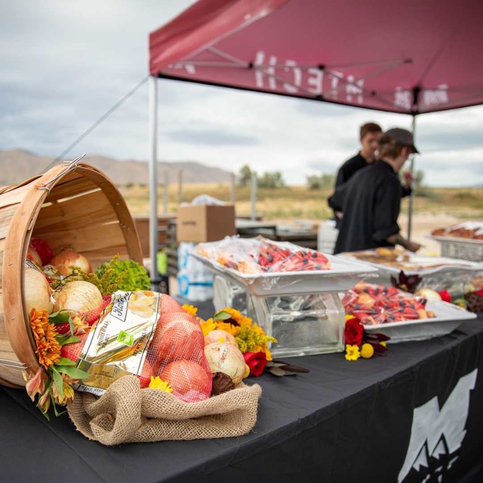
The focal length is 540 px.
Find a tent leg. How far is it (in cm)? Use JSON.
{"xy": [153, 184], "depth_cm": 411.2}
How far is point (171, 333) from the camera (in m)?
1.943
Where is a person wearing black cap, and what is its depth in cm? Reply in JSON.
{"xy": [374, 198], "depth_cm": 374.7}
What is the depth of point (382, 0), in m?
3.712
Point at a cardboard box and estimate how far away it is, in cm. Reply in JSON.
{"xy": [205, 222], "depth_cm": 424.7}
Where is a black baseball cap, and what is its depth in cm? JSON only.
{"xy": [399, 137], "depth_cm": 368.8}
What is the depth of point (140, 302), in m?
1.948
